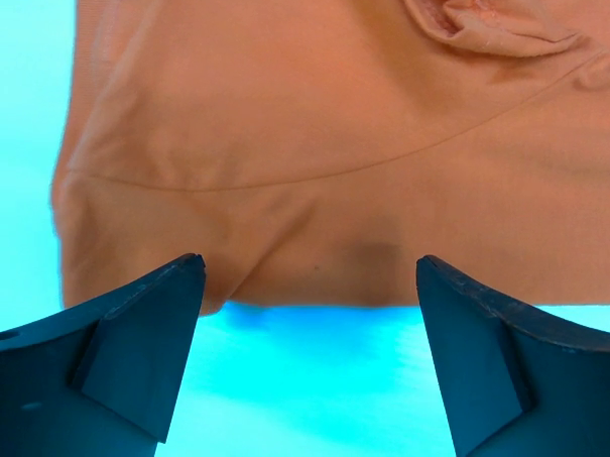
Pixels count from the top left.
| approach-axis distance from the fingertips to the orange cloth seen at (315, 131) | 2 inches. |
